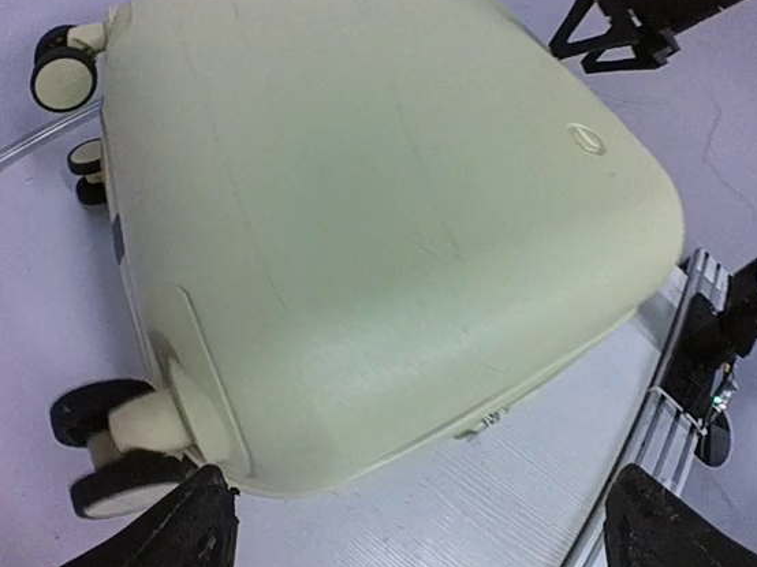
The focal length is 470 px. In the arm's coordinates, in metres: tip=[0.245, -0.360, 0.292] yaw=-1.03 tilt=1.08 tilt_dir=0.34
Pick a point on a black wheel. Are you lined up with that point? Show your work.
Black wheel: pixel (126, 487)
Spot straight below the gripper: (296, 521)
Offset right in the picture: about -0.088 m
Offset up in the picture: about -0.003 m
Picture right, in the arm's axes = (cos(yaw), sin(yaw)) = (cos(-1.03), sin(-1.03)) = (0.515, -0.857)
Picture up, in the arm's axes = (-sin(yaw), cos(yaw)) = (0.857, 0.515)
Move = offset right * picture right + offset up * picture up = -0.088 * (0.515, -0.857) + (-0.003) * (0.857, 0.515) = (-0.048, 0.074) m
Goal = tip + move = (0.245, -0.360) + (-0.048, 0.074) = (0.197, -0.286) m
Distance to move = sqrt((-0.048)^2 + 0.074^2) = 0.088 m
Lined up (within 0.02 m)? 0.088 >= 0.02, so no
